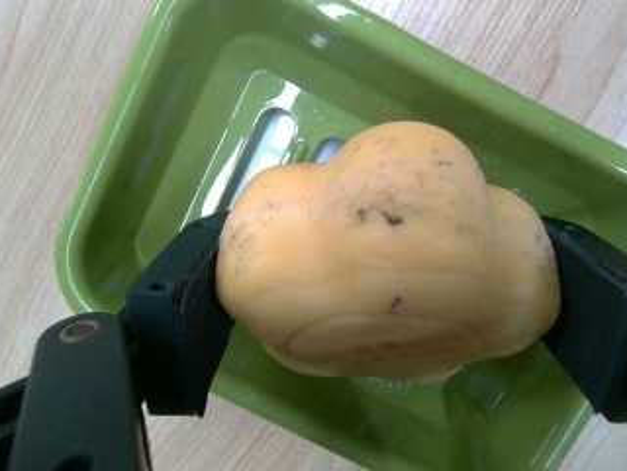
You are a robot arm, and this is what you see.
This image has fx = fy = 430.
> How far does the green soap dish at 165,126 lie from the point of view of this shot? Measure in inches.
around 4.2in
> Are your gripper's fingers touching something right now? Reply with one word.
Yes
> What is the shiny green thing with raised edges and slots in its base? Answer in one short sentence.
It is a green tray that looks like a soap dish.
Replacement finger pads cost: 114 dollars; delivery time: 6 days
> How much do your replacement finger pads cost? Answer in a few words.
114 dollars
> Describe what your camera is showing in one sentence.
Two black gripper fingers hold a lumpy yellow-orange object with dark smudges over a green tray on a light wood-grain surface.
